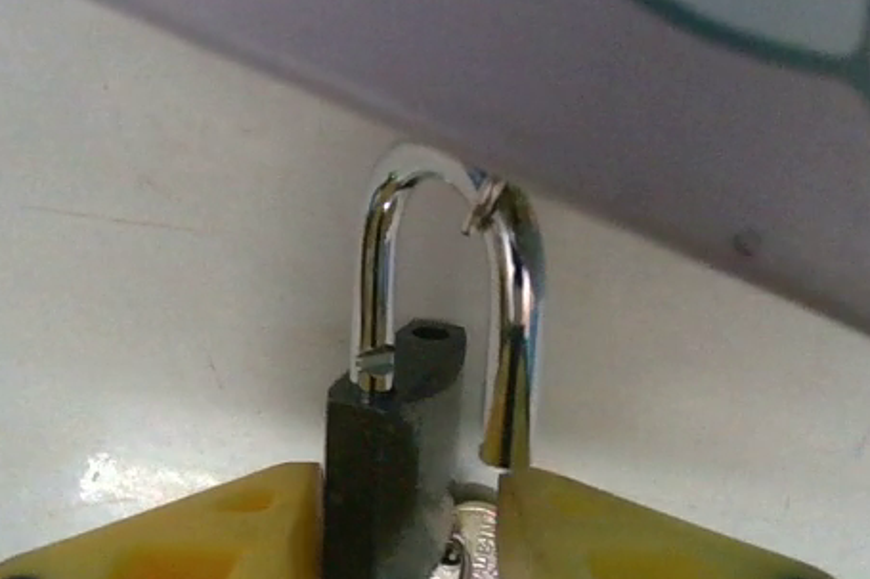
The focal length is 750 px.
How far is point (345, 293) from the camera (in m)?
0.112
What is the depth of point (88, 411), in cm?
11.8
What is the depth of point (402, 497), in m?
0.084
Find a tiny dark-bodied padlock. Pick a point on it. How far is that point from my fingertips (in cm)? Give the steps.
Where the fingertips would meet: pixel (414, 502), depth ~ 9.4 cm
Tiny dark-bodied padlock: pixel (392, 413), depth ~ 7.9 cm
Forward = object depth - fingertip depth = 7.9 - 9.4 = -1.5 cm
Right of the fingertips ~ -0.2 cm
Down from the fingertips ~ -1.5 cm
Straight-line distance = sqrt(forward**2 + right**2 + down**2) = sqrt((-1.5)**2 + (-0.2)**2 + (-1.5)**2) = 2.1 cm
